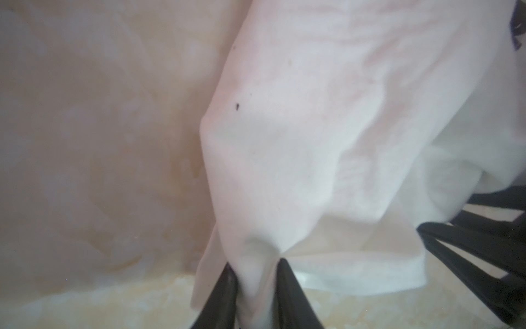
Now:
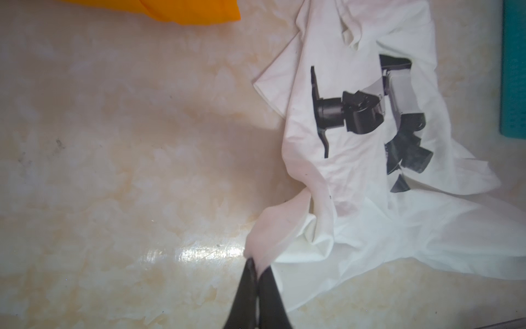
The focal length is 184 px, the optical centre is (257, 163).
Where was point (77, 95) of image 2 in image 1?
out of view
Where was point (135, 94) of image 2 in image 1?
out of view
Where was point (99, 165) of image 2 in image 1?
out of view
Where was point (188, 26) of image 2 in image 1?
out of view
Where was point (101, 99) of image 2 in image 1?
out of view
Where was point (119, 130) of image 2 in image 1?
out of view
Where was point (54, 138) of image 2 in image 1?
out of view
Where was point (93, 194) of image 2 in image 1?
out of view
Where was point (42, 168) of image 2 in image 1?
out of view
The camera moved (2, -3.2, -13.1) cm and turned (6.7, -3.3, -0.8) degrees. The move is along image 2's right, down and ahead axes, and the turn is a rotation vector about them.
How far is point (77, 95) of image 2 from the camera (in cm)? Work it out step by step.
Same point in image 1: out of view, so can't triangulate
Estimated depth ≈ 19.3 cm
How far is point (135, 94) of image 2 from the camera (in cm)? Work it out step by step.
Same point in image 1: out of view, so can't triangulate
Estimated depth ≈ 20.7 cm
